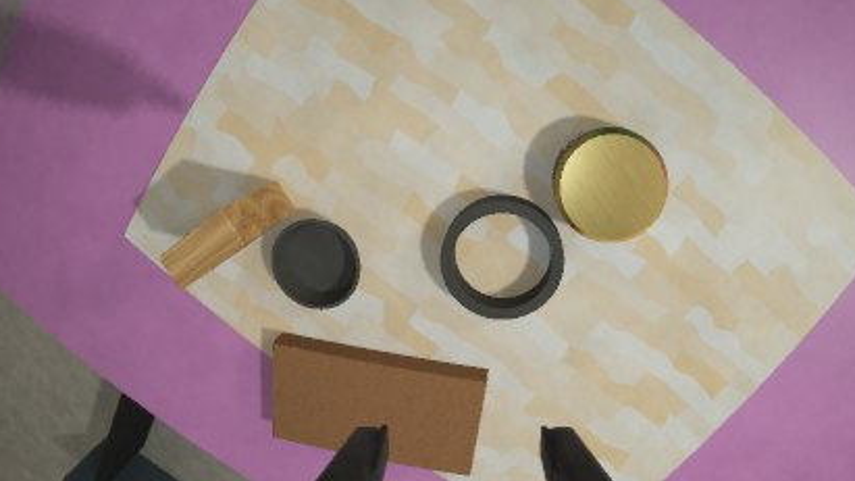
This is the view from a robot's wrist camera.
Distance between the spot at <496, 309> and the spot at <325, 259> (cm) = 14.7
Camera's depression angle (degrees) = 72
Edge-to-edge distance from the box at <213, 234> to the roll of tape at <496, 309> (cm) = 12.5
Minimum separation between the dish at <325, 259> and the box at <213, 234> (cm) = 0.6
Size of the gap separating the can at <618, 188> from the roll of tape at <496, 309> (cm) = 1.0
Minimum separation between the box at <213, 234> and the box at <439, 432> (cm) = 8.0
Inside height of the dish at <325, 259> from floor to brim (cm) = 1.9
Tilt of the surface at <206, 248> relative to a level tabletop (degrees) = 0
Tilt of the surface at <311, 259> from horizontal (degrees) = 0
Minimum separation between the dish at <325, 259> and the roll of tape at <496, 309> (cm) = 6.4
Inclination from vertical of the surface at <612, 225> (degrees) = 90
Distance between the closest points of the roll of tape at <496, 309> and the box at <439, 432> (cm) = 5.6
